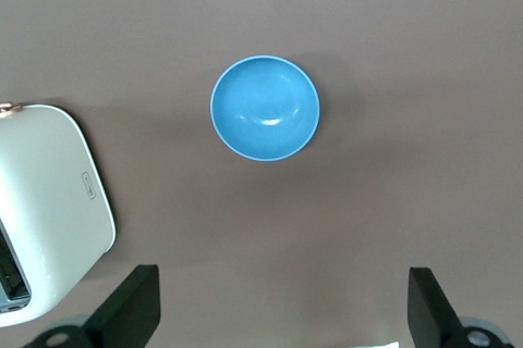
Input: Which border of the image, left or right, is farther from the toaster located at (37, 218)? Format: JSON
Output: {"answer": "right"}
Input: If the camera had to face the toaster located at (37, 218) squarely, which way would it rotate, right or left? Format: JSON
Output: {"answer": "left"}
